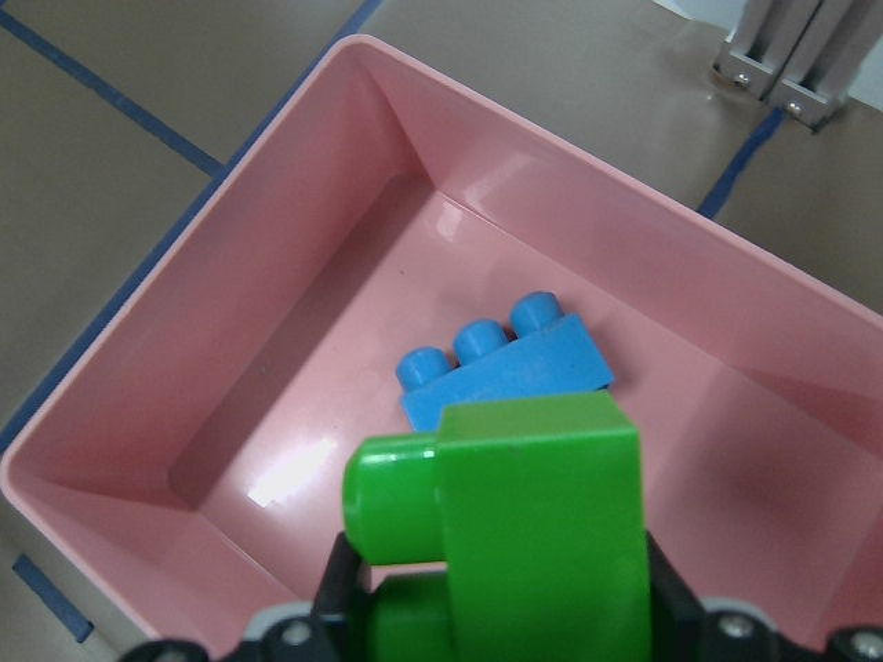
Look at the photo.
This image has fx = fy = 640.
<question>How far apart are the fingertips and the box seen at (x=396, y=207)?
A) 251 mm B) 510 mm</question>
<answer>A</answer>
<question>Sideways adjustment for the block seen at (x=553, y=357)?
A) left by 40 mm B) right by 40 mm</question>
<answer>B</answer>
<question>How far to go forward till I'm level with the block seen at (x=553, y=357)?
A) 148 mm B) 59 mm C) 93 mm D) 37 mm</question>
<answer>A</answer>
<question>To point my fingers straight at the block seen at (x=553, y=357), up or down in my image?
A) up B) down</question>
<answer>A</answer>
